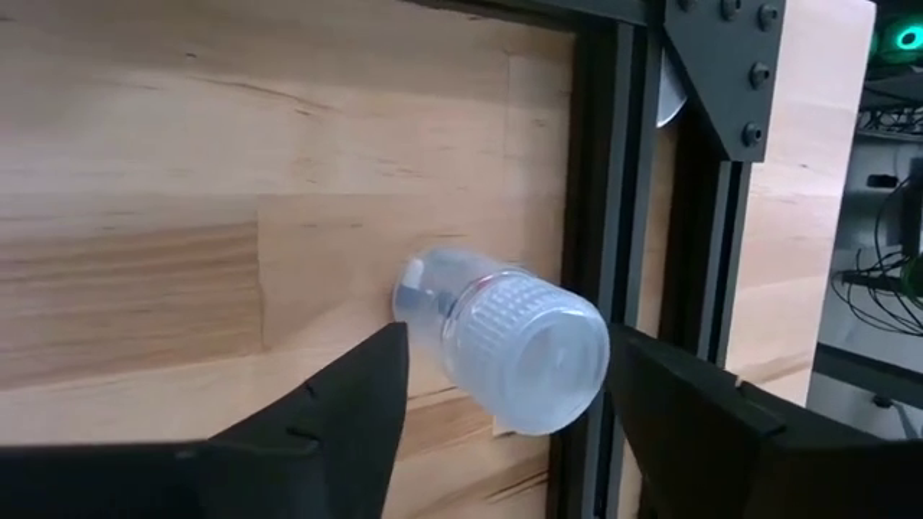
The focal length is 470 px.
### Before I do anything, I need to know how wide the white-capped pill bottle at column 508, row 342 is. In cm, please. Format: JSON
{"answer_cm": 3.2}

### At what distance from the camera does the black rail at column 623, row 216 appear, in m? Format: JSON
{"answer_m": 0.158}

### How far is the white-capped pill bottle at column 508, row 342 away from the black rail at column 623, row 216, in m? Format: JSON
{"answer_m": 0.083}

